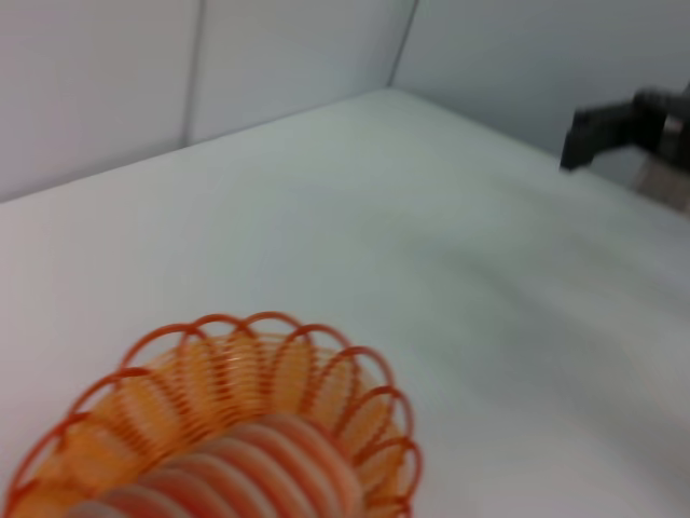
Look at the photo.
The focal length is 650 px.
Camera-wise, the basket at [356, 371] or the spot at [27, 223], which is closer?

the basket at [356, 371]

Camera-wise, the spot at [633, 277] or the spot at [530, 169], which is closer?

the spot at [633, 277]

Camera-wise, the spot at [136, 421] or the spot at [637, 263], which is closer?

the spot at [136, 421]

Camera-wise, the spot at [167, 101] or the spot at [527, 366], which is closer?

the spot at [527, 366]

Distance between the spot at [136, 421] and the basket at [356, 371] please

0.105 meters

